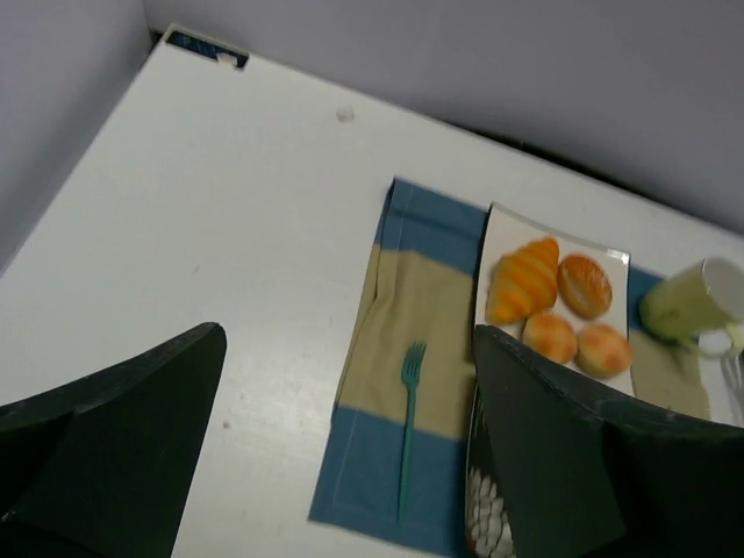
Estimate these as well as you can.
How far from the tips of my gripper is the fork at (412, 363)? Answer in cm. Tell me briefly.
The fork at (412, 363) sits 36.1cm from the gripper's fingertips.
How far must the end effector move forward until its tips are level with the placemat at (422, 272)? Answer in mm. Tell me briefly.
Along the tool axis, the placemat at (422, 272) sits beyond the tool tip by 277mm.
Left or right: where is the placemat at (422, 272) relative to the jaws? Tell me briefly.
Aligning the TCP with the placemat at (422, 272) requires a shift to the right.
